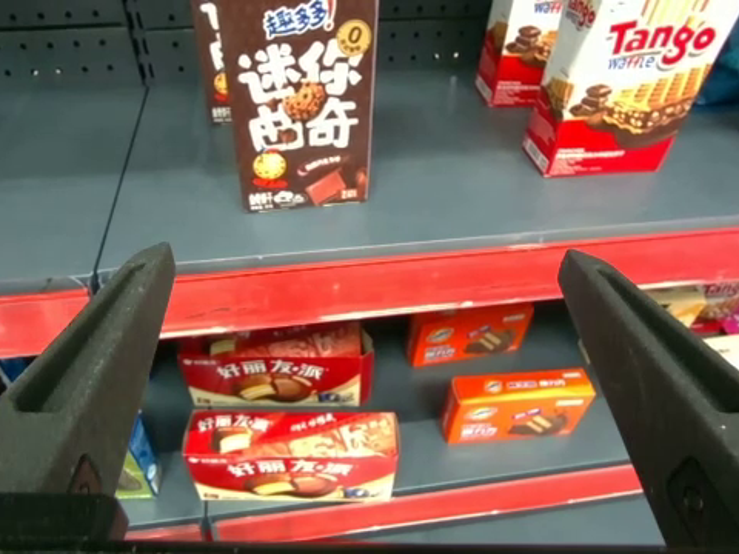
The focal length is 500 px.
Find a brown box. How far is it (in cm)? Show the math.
Pixel: (282, 100)
Edges: (231, 106), (371, 106)
Span in pixels = 371 - 231 = 140 px
Actual span ≈ 8.8 cm
Depth = focal length × actual span / span in pixels = 500 × 8.8 / 140 = 31.4 cm
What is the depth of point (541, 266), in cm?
38.3
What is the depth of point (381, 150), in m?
0.43
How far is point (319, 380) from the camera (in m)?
0.67
